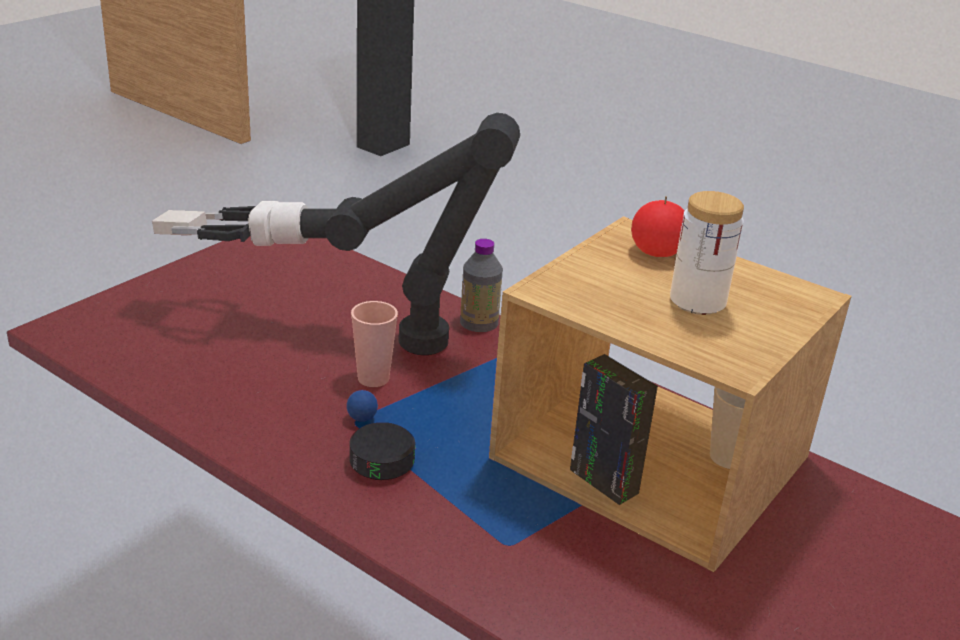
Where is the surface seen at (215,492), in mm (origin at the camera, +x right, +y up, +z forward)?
(-613, -400, 2520)

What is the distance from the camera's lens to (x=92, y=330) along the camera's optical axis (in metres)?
1.651

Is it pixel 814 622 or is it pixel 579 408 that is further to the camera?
pixel 579 408

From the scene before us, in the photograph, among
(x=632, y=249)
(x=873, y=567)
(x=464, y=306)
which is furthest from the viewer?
(x=464, y=306)

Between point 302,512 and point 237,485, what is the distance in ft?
0.375

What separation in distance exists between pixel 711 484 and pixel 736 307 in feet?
0.810

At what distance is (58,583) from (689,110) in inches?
142.58

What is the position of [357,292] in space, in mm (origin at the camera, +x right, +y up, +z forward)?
(-203, 46, 1800)

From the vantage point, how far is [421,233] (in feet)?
12.257

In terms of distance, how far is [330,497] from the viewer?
1356mm

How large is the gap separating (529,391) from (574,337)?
0.366 feet

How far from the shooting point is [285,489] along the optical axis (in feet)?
4.474

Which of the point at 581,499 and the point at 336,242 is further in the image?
the point at 336,242

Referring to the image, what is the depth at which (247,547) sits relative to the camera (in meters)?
2.371

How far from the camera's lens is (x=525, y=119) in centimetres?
475.3

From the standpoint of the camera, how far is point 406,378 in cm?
159.2

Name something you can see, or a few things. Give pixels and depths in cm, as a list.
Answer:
- bottle (481, 289): 167.7 cm
- box (612, 428): 132.7 cm

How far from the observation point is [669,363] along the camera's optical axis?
1.205m
